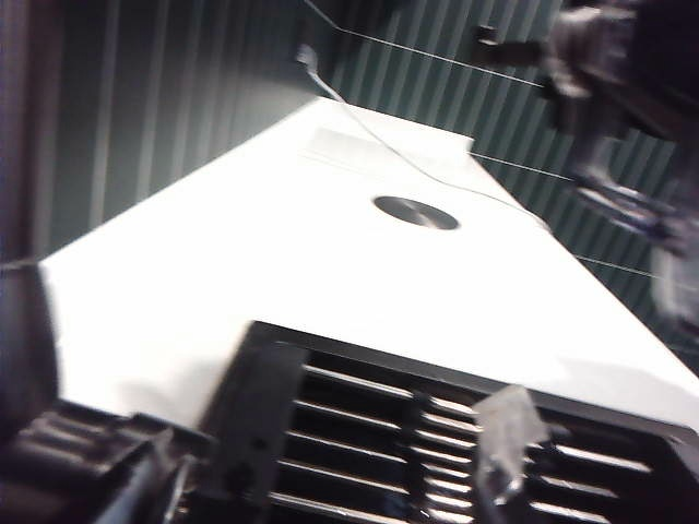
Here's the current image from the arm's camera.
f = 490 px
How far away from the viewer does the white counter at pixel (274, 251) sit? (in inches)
The white counter at pixel (274, 251) sits about 22.2 in away.
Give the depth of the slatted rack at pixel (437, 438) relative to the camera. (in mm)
It's about 395 mm away.
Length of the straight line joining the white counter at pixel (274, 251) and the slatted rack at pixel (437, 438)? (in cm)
Around 27.7 cm.
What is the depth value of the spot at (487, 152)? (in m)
The camera is 1.879 m from the spot at (487, 152).
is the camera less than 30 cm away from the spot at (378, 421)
no
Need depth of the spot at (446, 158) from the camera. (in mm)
Depth: 1585 mm.
